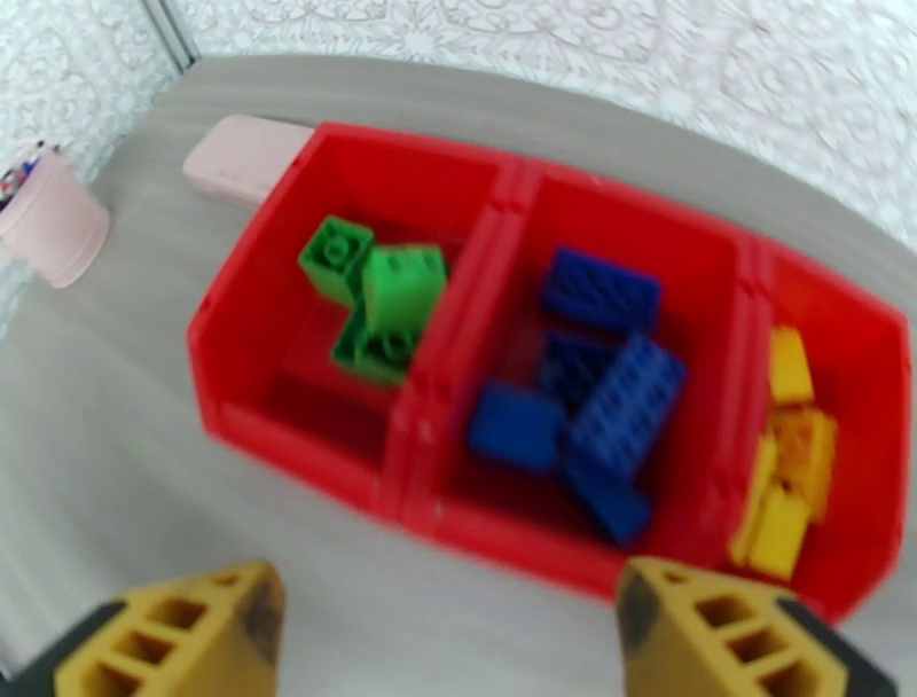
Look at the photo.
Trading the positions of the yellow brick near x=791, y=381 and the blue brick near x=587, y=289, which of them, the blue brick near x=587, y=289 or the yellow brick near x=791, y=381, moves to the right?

the blue brick

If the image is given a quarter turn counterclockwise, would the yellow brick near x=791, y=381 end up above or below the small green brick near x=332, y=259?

above

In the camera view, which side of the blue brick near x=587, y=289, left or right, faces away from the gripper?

right

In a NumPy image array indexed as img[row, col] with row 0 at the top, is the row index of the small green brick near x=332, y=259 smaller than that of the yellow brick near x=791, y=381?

yes

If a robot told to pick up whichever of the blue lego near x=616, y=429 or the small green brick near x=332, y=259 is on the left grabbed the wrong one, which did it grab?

the blue lego

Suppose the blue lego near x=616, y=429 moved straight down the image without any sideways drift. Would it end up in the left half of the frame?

no

